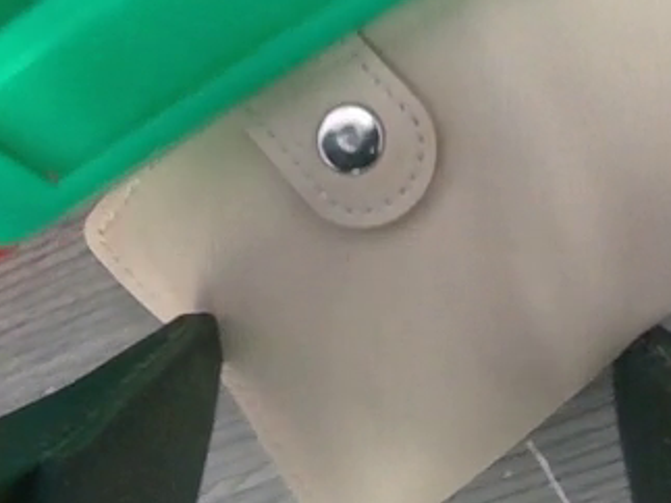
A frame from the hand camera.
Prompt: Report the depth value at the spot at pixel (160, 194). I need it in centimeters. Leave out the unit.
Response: 15.7

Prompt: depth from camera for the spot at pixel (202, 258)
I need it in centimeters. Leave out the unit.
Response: 15.9

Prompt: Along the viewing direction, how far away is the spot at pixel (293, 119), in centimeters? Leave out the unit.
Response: 14.3

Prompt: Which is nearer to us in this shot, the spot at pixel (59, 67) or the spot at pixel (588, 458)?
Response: spot at pixel (59, 67)

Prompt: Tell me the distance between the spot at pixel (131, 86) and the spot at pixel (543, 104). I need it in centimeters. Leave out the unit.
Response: 6.1

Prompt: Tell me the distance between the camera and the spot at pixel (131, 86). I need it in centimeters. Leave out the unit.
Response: 11.6

